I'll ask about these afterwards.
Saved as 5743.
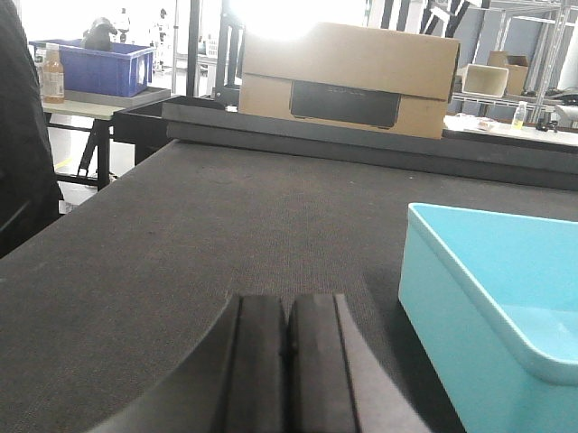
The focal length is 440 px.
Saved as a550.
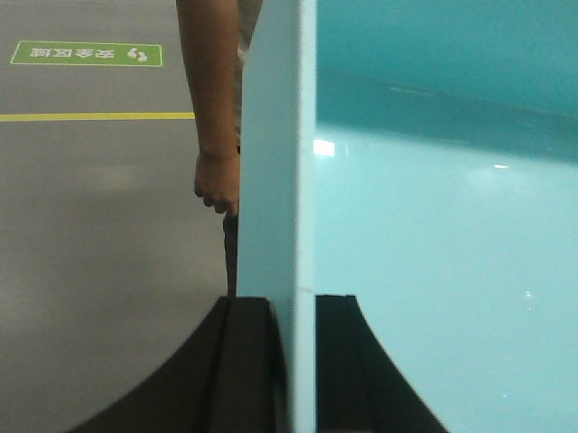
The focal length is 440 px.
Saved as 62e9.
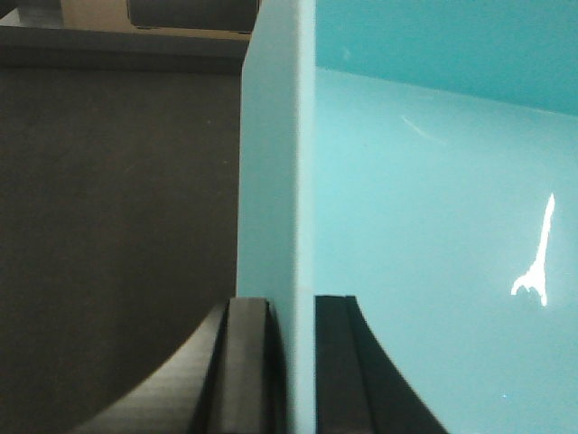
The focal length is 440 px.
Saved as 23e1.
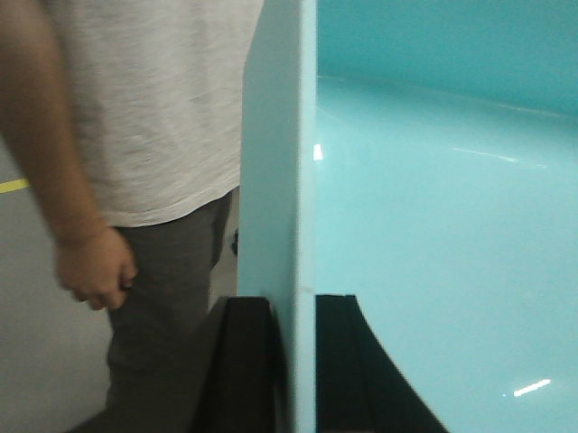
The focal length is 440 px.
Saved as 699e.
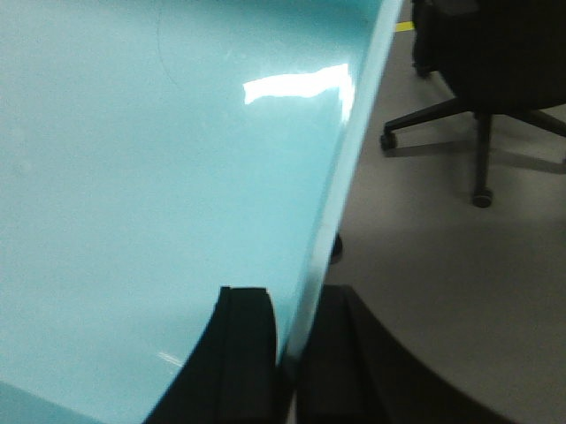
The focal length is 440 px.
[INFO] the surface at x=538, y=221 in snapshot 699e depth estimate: 130.6 centimetres
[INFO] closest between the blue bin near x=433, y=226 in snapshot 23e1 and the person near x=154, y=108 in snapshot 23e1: the blue bin
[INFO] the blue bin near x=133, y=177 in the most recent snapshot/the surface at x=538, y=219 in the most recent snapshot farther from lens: the surface at x=538, y=219 in the most recent snapshot
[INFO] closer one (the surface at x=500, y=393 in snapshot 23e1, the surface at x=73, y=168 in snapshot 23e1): the surface at x=500, y=393 in snapshot 23e1
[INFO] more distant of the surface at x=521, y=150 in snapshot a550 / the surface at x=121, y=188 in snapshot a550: the surface at x=121, y=188 in snapshot a550
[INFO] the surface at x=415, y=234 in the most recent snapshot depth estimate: 136.5 centimetres
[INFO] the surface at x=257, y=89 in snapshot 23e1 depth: 17.9 centimetres
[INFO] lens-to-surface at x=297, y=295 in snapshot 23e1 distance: 8.8 centimetres
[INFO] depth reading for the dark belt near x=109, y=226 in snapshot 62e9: 62.1 centimetres
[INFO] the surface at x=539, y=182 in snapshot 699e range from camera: 137.2 centimetres
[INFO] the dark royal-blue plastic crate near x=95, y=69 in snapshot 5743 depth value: 145.8 centimetres
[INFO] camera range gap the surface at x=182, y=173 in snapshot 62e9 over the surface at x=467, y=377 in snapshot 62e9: 51.8 centimetres
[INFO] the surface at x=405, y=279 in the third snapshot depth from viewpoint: 21.8 centimetres
